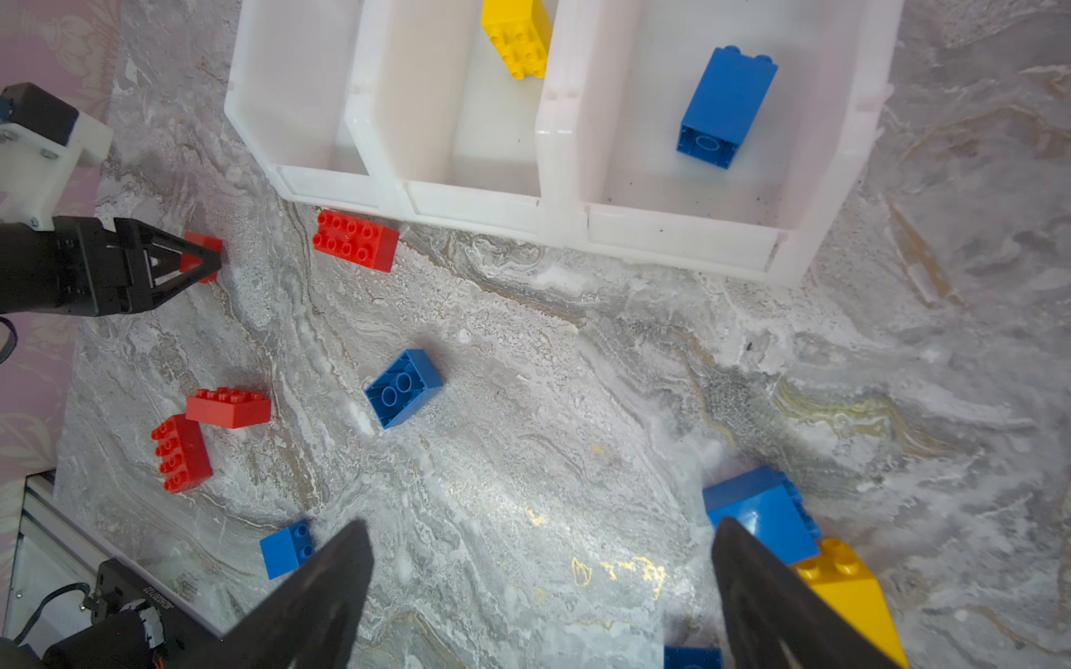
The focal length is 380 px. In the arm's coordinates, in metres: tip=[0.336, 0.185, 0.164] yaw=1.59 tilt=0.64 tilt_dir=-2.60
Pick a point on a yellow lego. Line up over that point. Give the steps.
Yellow lego: pixel (838, 577)
Where the gripper would land: (618, 432)
Error right in the image: about 0.102 m
Error up in the image: about -0.052 m
Image right, in the arm's axes = (cos(yaw), sin(yaw)) = (cos(1.59), sin(1.59)) = (-0.019, 1.000)
Image up, in the arm's axes = (-sin(yaw), cos(yaw)) = (-1.000, -0.019)
Move = error right * image right + error up * image up = 0.102 * (-0.019, 1.000) + (-0.052) * (-1.000, -0.019) = (0.050, 0.103) m
New position = tip + move = (0.336, 0.185) + (0.050, 0.103) = (0.386, 0.288) m
Length of the move = sqrt(0.050^2 + 0.103^2) = 0.114 m
Lined up before the move (within 0.02 m)? 0.114 >= 0.02, so no
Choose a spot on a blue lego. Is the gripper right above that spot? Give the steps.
Blue lego: pixel (738, 77)
Where the gripper would land: (618, 432)
Error right in the image: about 0.067 m
Error up in the image: about 0.172 m
Image right, in the arm's axes = (cos(yaw), sin(yaw)) = (cos(1.59), sin(1.59)) = (-0.019, 1.000)
Image up, in the arm's axes = (-sin(yaw), cos(yaw)) = (-1.000, -0.019)
Move = error right * image right + error up * image up = 0.067 * (-0.019, 1.000) + 0.172 * (-1.000, -0.019) = (-0.173, 0.064) m
New position = tip + move = (0.336, 0.185) + (-0.173, 0.064) = (0.163, 0.249) m
Length of the move = sqrt((-0.173)^2 + 0.064^2) = 0.184 m
Lined up (within 0.02 m)? 0.184 >= 0.02, so no
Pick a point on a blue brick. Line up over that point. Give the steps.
Blue brick: pixel (288, 551)
Where the gripper would land: (618, 432)
Error right in the image: about -0.269 m
Error up in the image: about -0.105 m
Image right, in the arm's axes = (cos(yaw), sin(yaw)) = (cos(1.59), sin(1.59)) = (-0.019, 1.000)
Image up, in the arm's axes = (-sin(yaw), cos(yaw)) = (-1.000, -0.019)
Move = error right * image right + error up * image up = -0.269 * (-0.019, 1.000) + (-0.105) * (-1.000, -0.019) = (0.110, -0.267) m
New position = tip + move = (0.336, 0.185) + (0.110, -0.267) = (0.446, -0.082) m
Length of the move = sqrt(0.110^2 + (-0.267)^2) = 0.289 m
Lined up before the move (within 0.02 m)? 0.289 >= 0.02, so no
